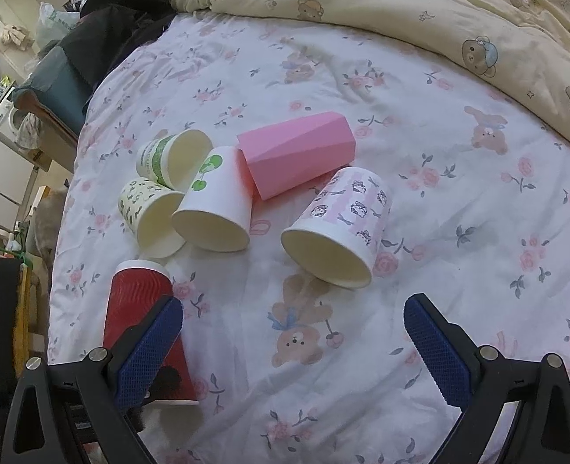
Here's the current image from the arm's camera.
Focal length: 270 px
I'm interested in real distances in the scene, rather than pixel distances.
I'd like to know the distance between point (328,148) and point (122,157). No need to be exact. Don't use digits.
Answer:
thirteen inches
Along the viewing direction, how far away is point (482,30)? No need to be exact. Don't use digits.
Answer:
seven inches
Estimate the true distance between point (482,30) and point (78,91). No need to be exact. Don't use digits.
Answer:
thirty-two inches
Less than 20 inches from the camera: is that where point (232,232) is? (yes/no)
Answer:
yes
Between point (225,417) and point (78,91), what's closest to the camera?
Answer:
point (225,417)
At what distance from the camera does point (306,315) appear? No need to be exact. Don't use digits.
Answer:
eight inches
